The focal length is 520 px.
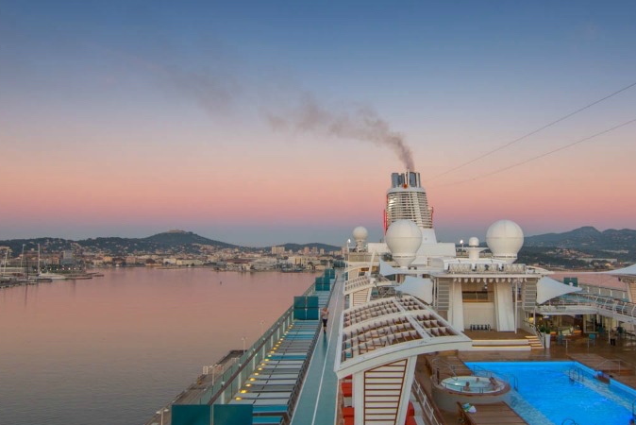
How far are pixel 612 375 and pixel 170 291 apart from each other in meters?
62.7

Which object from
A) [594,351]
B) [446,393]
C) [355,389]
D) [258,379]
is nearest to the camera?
[355,389]

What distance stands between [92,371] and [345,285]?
13854mm

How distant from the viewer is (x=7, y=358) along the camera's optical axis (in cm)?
2973

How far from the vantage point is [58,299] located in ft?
204

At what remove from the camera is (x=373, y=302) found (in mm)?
10794

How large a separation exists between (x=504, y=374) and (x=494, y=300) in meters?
5.70

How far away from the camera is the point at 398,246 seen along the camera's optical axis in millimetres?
22871

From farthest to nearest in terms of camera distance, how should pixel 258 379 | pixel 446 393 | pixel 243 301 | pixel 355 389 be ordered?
pixel 243 301 > pixel 258 379 > pixel 446 393 > pixel 355 389

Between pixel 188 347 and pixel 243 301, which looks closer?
pixel 188 347

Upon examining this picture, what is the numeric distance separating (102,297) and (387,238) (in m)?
50.4

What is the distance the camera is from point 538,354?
17.7 metres

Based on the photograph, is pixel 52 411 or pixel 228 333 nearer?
pixel 52 411

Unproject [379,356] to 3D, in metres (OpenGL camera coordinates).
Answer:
(0.86, -1.98, -7.18)

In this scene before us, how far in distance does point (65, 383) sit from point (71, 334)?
43.5ft

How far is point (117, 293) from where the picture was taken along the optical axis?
2674 inches

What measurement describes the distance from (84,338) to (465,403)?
29998mm

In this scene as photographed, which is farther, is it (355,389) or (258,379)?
(258,379)

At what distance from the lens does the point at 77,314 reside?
47.1m

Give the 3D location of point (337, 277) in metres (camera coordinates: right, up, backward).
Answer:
(2.00, -6.51, -52.19)

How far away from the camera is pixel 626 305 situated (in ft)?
60.1

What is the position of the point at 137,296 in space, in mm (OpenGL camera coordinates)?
(-21520, -10004, -63209)

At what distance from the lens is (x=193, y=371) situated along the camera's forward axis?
26.7m
